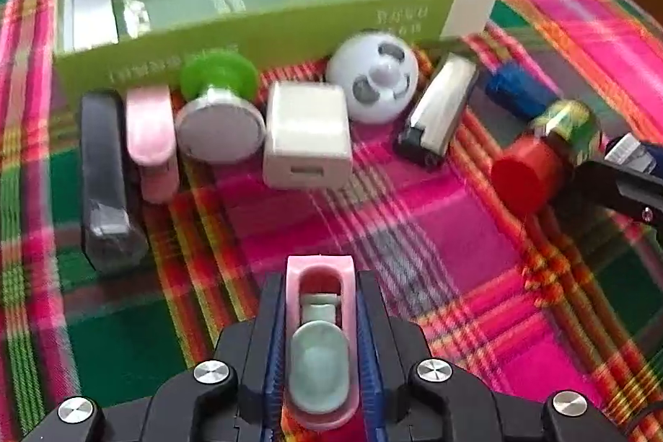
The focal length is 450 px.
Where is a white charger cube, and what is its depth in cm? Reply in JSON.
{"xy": [306, 127], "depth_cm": 16.6}
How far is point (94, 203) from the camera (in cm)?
12.8
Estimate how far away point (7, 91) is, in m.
0.188
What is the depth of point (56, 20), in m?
0.171
